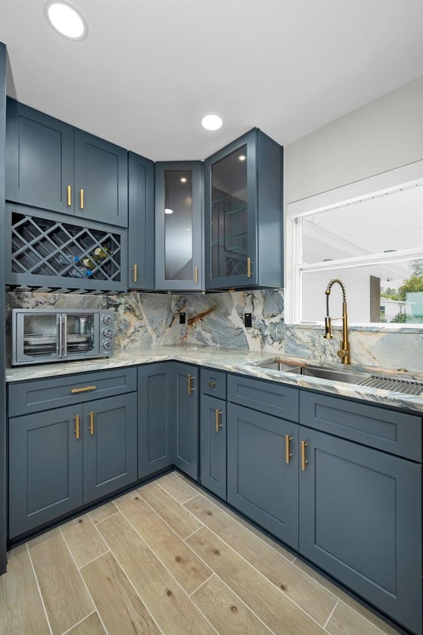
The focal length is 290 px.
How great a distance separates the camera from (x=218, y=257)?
2256mm

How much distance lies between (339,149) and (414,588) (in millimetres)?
2240

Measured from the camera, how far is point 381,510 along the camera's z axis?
1.14 meters

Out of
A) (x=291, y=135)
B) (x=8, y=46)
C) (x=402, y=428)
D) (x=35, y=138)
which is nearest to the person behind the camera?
(x=402, y=428)

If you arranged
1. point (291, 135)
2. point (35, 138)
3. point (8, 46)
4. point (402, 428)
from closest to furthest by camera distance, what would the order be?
point (402, 428) < point (8, 46) < point (35, 138) < point (291, 135)

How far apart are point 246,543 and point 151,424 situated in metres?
0.93

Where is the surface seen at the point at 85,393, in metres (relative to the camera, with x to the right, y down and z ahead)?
(-0.77, 0.46, 1.77)

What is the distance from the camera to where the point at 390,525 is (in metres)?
1.11

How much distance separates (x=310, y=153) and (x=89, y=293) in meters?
1.92

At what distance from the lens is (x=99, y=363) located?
1862 mm

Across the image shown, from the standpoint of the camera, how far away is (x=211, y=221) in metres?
2.30

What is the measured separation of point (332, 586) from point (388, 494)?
0.59 meters

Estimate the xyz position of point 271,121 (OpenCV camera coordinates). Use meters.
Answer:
(0.39, -1.30, 1.91)

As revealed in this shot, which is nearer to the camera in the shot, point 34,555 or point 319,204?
point 34,555

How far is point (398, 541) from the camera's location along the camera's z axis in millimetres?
1091

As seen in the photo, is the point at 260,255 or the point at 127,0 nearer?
the point at 127,0

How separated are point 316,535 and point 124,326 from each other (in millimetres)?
2000

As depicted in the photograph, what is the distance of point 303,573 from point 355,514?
465 mm

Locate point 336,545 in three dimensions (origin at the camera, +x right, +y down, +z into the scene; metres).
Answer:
(0.55, 1.01, 1.28)

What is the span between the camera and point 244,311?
8.24 ft

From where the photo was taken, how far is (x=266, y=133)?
2.04 metres

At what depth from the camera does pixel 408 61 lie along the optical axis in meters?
1.44

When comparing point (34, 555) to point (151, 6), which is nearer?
point (151, 6)
